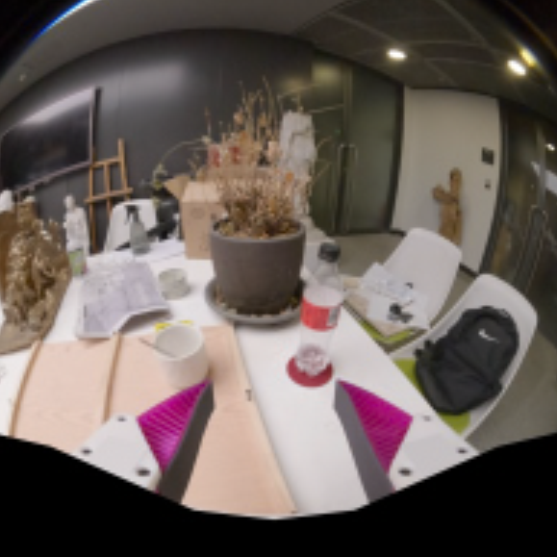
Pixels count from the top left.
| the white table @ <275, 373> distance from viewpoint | 45 cm. |
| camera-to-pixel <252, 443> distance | 32 cm. |
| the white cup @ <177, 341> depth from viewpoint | 42 cm. |
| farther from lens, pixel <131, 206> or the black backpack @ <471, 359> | Pixel <131, 206>. |
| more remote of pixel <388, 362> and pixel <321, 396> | Pixel <388, 362>. |
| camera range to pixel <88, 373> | 38 cm. |
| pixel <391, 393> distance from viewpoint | 40 cm. |
